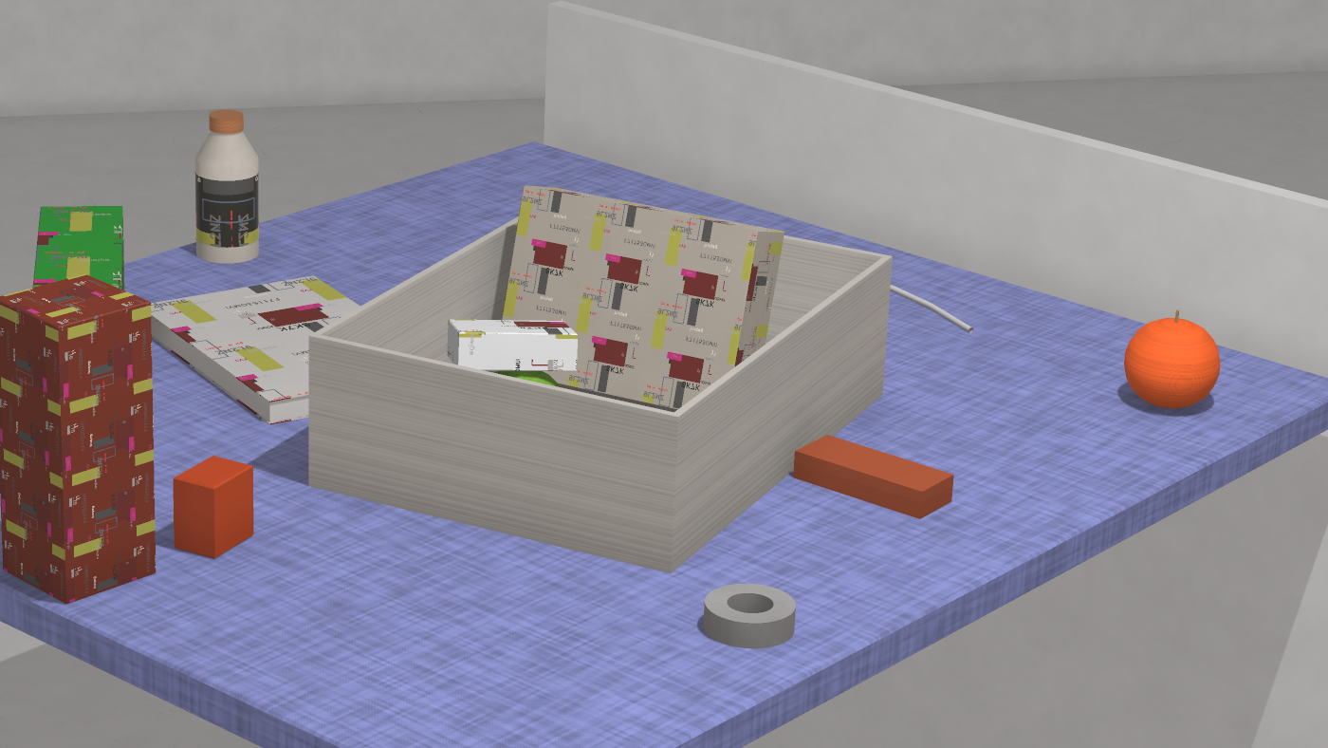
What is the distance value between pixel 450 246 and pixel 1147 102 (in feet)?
10.28

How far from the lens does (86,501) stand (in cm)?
214.5

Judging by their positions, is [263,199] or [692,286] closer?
[692,286]

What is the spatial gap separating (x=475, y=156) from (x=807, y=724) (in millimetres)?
2295

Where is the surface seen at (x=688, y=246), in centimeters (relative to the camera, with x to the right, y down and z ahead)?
(1.9, -10.0, 247.6)

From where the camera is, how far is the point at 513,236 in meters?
2.58

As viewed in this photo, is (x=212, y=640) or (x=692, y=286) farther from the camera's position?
(x=692, y=286)

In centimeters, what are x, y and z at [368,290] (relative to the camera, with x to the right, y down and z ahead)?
(-25.8, -7.2, 276.4)

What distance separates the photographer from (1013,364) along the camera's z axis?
266.3 centimetres

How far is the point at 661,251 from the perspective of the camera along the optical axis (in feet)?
8.15

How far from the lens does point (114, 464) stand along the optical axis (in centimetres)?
215.4

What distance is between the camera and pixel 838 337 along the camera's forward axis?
246.3 centimetres

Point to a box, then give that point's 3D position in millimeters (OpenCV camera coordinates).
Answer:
[642, 290], at (-17, -65, 2493)

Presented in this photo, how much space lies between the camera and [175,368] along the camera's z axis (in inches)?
101.31

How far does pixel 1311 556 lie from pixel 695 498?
735 mm

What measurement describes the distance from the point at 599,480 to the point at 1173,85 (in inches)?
151.29

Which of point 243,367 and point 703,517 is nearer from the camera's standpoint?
point 703,517

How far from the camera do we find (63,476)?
2124 millimetres
